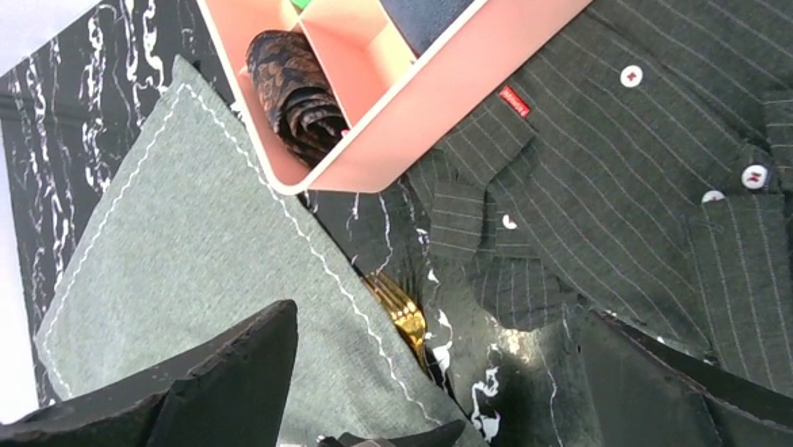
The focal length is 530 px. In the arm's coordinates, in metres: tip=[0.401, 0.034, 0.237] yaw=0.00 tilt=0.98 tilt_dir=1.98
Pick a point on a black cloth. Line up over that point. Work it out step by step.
Black cloth: pixel (578, 180)
Spot straight below the gripper: (599, 277)
Gap right in the image ≈ -0.011 m
Gap up in the image ≈ 0.057 m
Image right, in the arm's axes = (cos(yaw), sin(yaw)) = (cos(0.00), sin(0.00)) = (1.000, 0.000)
Image up, in the arm's axes = (-sin(yaw), cos(yaw)) = (0.000, 1.000)
Move = gap right × image right + gap up × image up = -0.011 × (1.000, 0.000) + 0.057 × (0.000, 1.000) = (-0.011, 0.057) m
New position = tip + move = (0.401, 0.034) + (-0.011, 0.057) = (0.390, 0.091) m
Distance to move = √((-0.011)² + 0.057²) = 0.058 m
Already lined up (within 0.02 m)? 0.058 ≥ 0.02, so no
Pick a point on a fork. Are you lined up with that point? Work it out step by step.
Fork: pixel (403, 312)
Spot straight below the gripper: (599, 277)
Gap right in the image ≈ -0.162 m
Gap up in the image ≈ -0.033 m
Image right, in the arm's axes = (cos(yaw), sin(yaw)) = (cos(0.00), sin(0.00)) = (1.000, 0.000)
Image up, in the arm's axes = (-sin(yaw), cos(yaw)) = (0.000, 1.000)
Move = gap right × image right + gap up × image up = -0.162 × (1.000, 0.000) + (-0.033) × (0.000, 1.000) = (-0.162, -0.033) m
New position = tip + move = (0.401, 0.034) + (-0.162, -0.033) = (0.239, 0.001) m
Distance to move = √((-0.162)² + (-0.033)²) = 0.165 m
Lined up (within 0.02 m)? 0.165 ≥ 0.02, so no
